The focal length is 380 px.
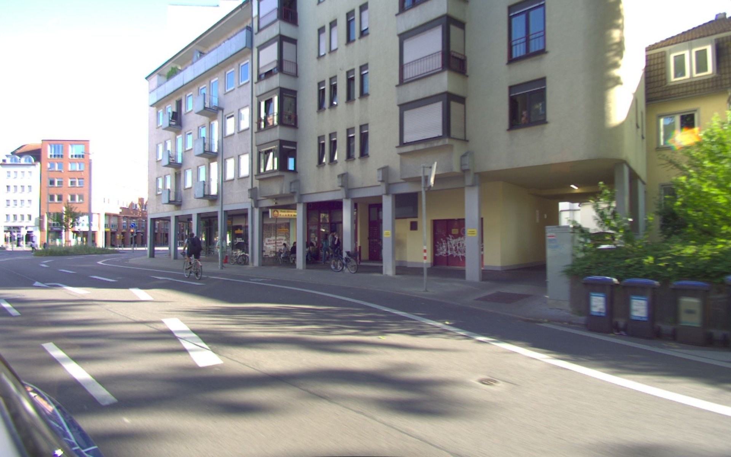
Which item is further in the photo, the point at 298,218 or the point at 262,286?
the point at 298,218

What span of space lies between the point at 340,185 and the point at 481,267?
7.08 m

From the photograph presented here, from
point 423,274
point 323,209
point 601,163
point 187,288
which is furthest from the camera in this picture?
point 323,209

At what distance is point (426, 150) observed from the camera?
13459 millimetres

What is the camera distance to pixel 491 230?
1528 centimetres

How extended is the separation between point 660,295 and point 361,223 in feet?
51.2

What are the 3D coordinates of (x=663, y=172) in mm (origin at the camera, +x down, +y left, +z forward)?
(-2514, -14363, 17971)

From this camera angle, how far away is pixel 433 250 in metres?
17.3

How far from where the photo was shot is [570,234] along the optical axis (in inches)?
323

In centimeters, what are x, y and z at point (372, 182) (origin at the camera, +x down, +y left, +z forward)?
(-184, -54, 1624)

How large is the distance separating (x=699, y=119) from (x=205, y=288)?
22145 millimetres

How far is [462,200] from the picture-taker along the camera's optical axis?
16.2 metres

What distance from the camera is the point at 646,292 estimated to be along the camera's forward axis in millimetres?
6025

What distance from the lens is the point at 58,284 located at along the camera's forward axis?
13512mm

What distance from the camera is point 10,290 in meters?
11.8

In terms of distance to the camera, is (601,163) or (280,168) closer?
(601,163)

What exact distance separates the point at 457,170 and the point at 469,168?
0.40 metres

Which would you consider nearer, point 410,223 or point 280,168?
point 410,223

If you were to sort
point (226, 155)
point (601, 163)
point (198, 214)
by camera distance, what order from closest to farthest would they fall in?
1. point (601, 163)
2. point (226, 155)
3. point (198, 214)

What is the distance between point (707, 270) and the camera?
641cm

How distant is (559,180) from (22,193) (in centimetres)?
10187

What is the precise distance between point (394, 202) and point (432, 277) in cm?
334

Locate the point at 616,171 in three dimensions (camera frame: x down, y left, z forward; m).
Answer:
(-1.65, -7.74, 11.44)
